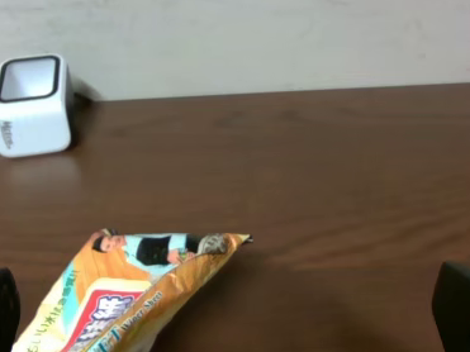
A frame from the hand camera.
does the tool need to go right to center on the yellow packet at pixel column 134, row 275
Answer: No.
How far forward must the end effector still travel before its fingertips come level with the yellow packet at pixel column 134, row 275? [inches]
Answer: 5.0 in.
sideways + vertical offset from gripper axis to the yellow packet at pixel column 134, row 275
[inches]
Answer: 2.1 in to the left / 4.0 in down.
